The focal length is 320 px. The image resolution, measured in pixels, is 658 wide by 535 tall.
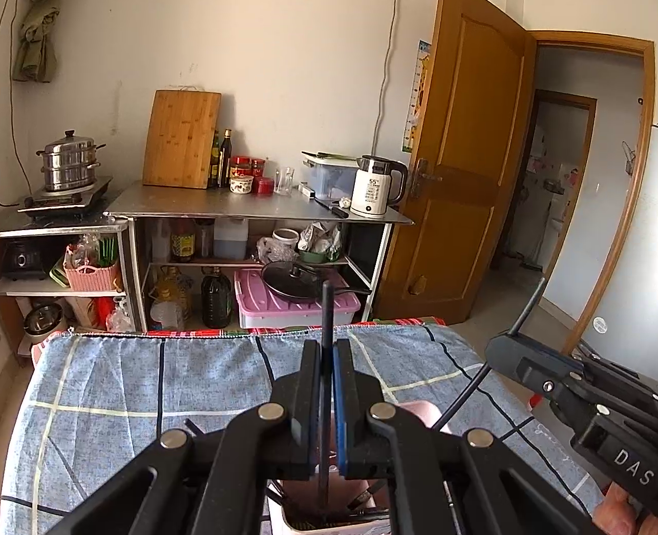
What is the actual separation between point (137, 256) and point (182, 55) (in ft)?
2.974

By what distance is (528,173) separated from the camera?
2.898 metres

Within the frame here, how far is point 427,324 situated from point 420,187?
0.920 meters

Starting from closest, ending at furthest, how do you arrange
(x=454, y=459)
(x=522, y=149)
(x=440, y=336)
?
1. (x=454, y=459)
2. (x=440, y=336)
3. (x=522, y=149)

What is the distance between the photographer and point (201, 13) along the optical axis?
97.8cm

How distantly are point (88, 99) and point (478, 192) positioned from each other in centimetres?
199.7

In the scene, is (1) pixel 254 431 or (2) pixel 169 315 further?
(2) pixel 169 315

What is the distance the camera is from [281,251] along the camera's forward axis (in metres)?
1.465

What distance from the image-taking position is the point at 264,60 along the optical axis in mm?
1200

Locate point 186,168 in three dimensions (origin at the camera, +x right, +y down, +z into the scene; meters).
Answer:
(-0.623, -0.431, 1.232)

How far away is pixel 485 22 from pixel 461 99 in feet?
1.618

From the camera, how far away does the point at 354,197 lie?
4.095 ft

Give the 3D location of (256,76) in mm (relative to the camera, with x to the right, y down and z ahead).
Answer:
(-328, -871, 1222)

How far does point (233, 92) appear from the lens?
1.222 metres

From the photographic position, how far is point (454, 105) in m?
1.239

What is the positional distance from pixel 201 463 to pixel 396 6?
190.4 centimetres

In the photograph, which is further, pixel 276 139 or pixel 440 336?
pixel 276 139

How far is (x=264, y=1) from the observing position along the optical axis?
41.20 inches

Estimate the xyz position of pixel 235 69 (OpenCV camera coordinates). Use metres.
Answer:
(-0.419, -0.893, 1.174)

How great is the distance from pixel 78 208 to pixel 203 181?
1.915 feet

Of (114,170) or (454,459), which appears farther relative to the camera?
(114,170)

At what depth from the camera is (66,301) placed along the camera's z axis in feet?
3.501

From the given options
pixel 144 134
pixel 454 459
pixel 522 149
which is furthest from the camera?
pixel 522 149
